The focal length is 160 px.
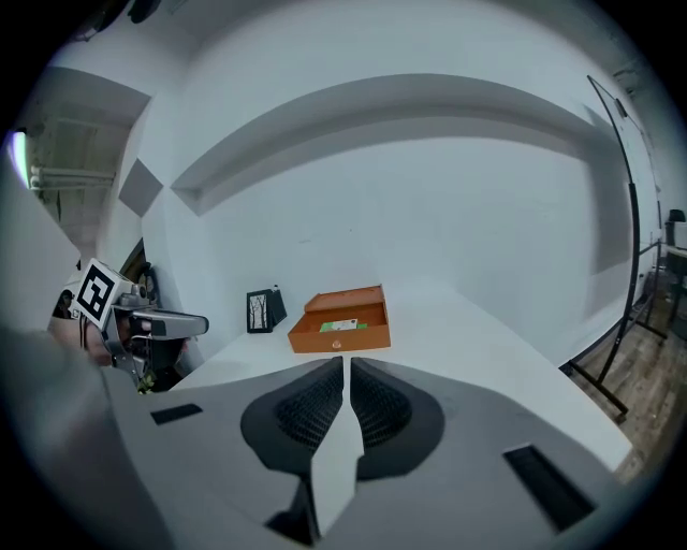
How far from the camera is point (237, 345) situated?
19.59 inches

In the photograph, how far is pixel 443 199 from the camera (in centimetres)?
50.9

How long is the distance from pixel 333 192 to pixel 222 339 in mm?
961

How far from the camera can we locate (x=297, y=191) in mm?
589

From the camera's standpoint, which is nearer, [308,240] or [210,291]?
[308,240]

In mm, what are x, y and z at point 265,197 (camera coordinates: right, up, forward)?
(-334, 340, 615)

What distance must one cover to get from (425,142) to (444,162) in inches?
4.25

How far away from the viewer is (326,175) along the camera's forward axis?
1.840 feet

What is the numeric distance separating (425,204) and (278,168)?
0.61 metres

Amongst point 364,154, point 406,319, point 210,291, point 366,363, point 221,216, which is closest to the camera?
point 366,363

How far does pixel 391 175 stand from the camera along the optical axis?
20.65 inches

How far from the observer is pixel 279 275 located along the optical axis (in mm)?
667

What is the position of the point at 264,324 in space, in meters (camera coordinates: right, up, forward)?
(-0.301, -0.184, 0.569)

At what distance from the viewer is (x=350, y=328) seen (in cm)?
42.7

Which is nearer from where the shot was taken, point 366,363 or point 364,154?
point 366,363

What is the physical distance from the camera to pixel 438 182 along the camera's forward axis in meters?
0.50

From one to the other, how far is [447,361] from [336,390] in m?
0.28
